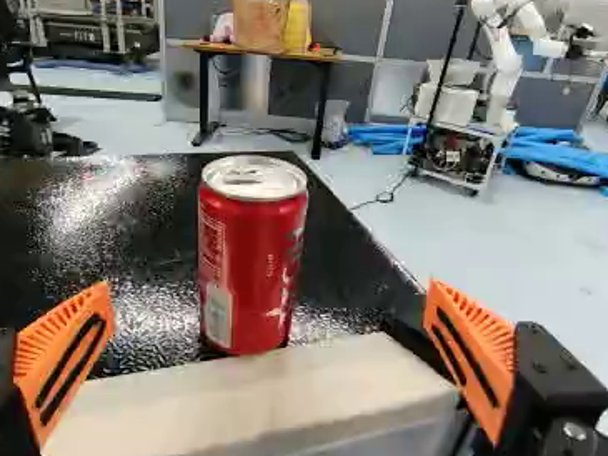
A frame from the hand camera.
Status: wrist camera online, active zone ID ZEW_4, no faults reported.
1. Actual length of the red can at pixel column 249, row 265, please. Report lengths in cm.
11.1 centimeters.
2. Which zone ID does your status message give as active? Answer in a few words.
ZEW_4
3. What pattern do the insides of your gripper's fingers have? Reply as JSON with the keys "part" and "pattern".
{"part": "gripper fingers", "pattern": "ribbed, with slots"}
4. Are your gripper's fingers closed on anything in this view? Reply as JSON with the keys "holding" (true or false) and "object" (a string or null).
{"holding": false, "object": null}
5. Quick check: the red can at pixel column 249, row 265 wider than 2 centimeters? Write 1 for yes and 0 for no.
1
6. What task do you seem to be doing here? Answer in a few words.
Reaching to grasp a drink can
